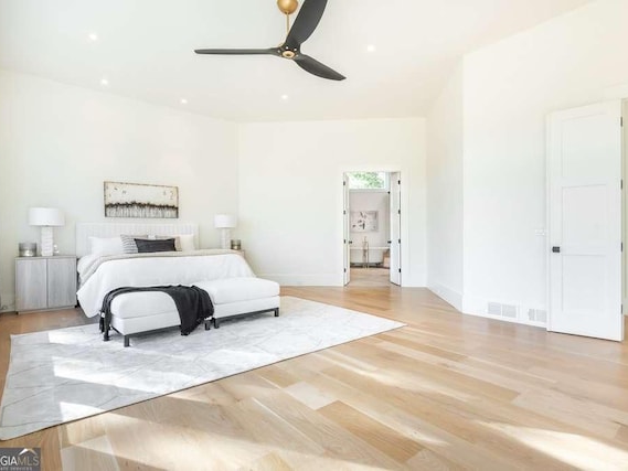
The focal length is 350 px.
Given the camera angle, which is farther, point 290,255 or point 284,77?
point 290,255

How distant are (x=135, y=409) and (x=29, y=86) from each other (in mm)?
5333

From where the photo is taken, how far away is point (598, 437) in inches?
68.9

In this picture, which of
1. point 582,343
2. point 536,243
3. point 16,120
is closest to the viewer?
point 582,343

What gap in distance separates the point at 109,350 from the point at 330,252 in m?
4.56

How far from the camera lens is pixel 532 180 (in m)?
3.95

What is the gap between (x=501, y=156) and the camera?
4203 mm

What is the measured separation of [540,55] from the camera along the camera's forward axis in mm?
3833

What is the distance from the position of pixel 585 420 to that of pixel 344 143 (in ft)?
19.7

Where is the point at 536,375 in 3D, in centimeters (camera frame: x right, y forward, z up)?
(164, 251, -103)

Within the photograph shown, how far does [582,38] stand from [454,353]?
11.4 feet

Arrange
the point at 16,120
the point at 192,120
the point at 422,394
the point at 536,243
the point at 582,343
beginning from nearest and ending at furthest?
the point at 422,394
the point at 582,343
the point at 536,243
the point at 16,120
the point at 192,120

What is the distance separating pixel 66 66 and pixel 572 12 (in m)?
6.20

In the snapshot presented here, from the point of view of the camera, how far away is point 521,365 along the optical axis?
271 cm

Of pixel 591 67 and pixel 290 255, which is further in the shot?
pixel 290 255

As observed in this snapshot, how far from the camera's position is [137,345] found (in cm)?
327

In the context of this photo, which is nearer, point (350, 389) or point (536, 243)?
point (350, 389)

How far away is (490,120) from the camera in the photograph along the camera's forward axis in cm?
430

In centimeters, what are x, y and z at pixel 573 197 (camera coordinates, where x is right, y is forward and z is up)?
(268, 351, 39)

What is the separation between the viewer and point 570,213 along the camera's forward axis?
3.53 meters

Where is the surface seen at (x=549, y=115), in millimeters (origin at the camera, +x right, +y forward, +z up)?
(2524, 3666, 1291)

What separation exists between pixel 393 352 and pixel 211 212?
16.5ft

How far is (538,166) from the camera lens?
3.90 m
